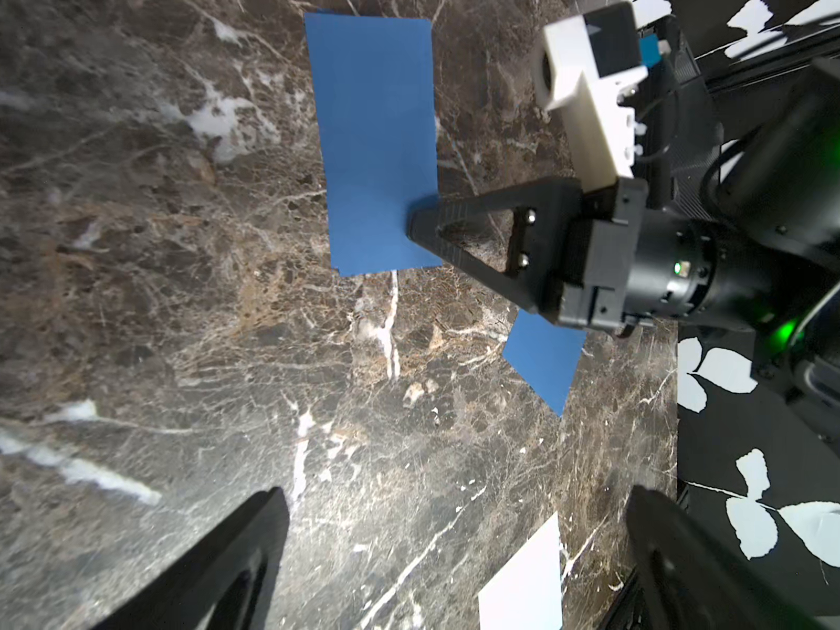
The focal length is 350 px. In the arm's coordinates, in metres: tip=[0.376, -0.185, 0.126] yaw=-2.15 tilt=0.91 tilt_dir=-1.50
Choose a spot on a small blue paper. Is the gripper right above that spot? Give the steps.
Small blue paper: pixel (543, 346)
Spot straight below the gripper: (300, 422)
Offset right in the image: about 0.219 m
Offset up in the image: about 0.021 m
Image right, in the arm's axes = (cos(yaw), sin(yaw)) = (cos(-2.15), sin(-2.15)) = (-0.547, -0.837)
Image up, in the arm's axes = (-sin(yaw), cos(yaw)) = (0.837, -0.547)
Move = offset right * image right + offset up * image up = 0.219 * (-0.547, -0.837) + 0.021 * (0.837, -0.547) = (-0.102, -0.195) m
Target = tip + move = (0.376, -0.185) + (-0.102, -0.195) = (0.274, -0.380) m
Length of the move = sqrt((-0.102)^2 + (-0.195)^2) = 0.220 m
Lined up (within 0.02 m)? 0.220 >= 0.02, so no
